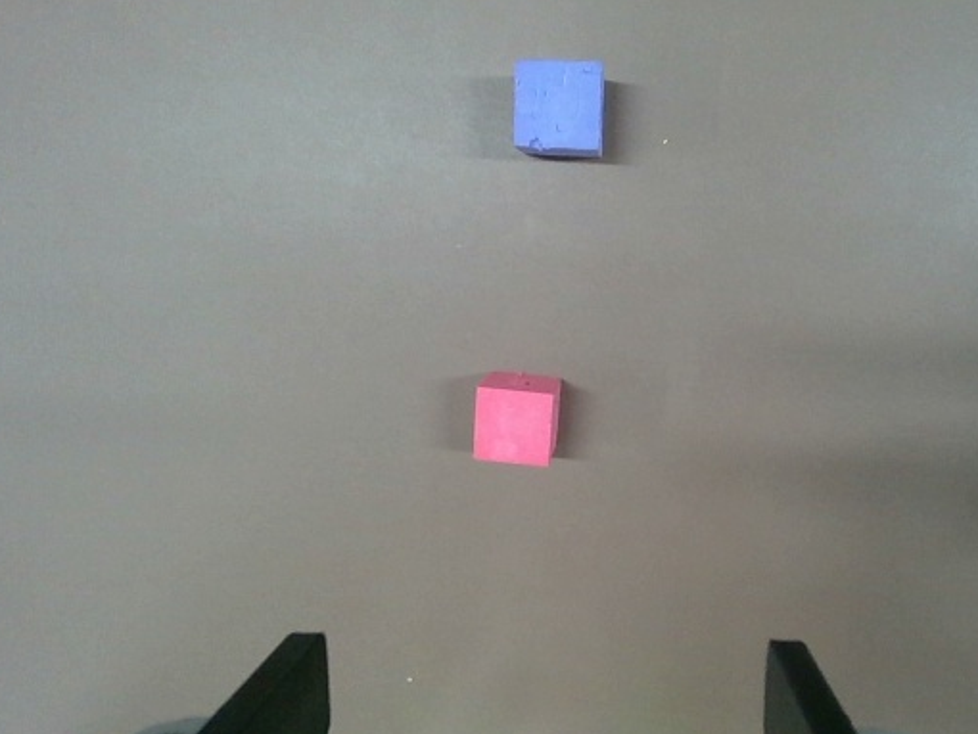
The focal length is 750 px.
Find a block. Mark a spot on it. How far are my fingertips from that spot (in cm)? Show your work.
Where the fingertips would meet: pixel (548, 681), depth: about 16.4 cm
Block: pixel (560, 94), depth: about 51.8 cm
Ahead = object depth - fingertip depth = 51.8 - 16.4 = 35.4 cm
Right of the fingertips: about -1.3 cm
Down from the fingertips: about -27.6 cm
Straight-line distance = sqrt(ahead^2 + right^2 + down^2) = sqrt(35.4^2 + (-1.3)^2 + (-27.6)^2) = 44.9 cm
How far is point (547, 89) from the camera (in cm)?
51.7
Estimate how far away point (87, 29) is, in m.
0.58
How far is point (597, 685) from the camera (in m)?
0.68
